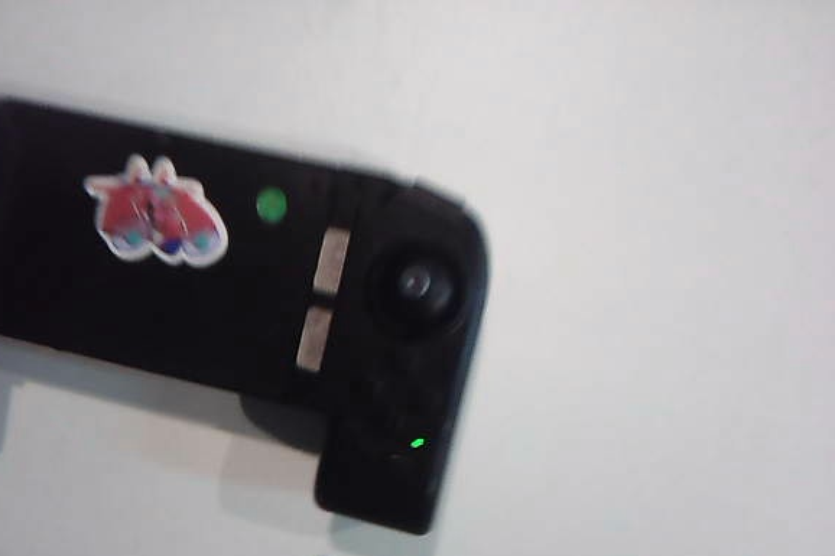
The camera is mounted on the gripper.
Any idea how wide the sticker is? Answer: approximately 36mm
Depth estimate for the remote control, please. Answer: approximately 209mm
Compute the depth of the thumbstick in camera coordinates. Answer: approximately 188mm
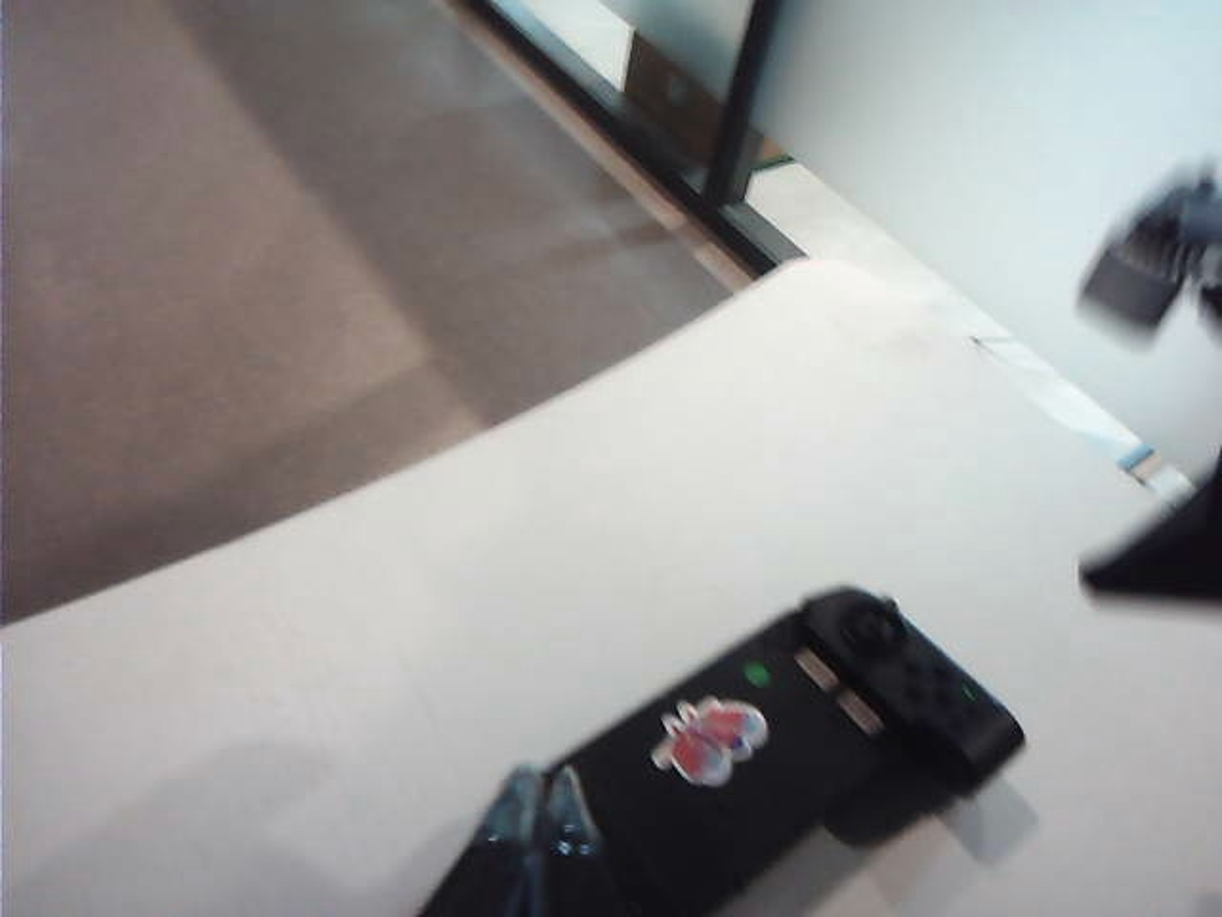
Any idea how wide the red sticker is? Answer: approximately 36mm
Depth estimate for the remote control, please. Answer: approximately 349mm
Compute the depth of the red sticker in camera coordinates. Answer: approximately 353mm
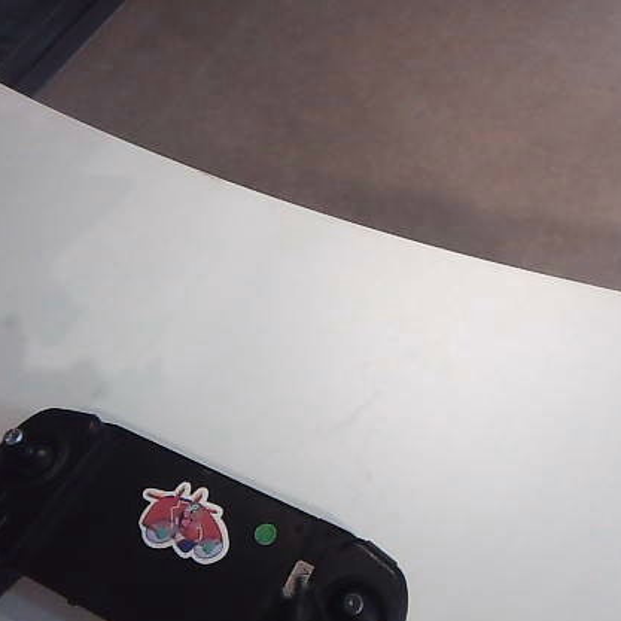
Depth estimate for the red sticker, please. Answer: approximately 307mm
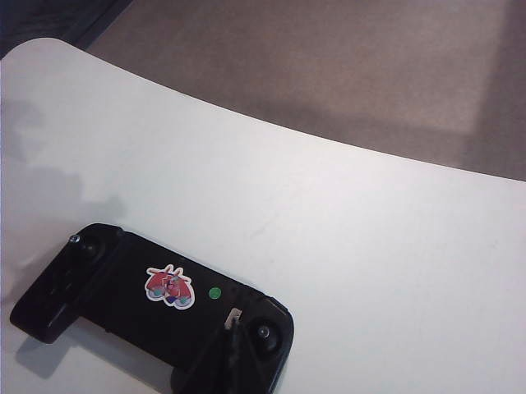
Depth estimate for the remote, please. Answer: approximately 298mm
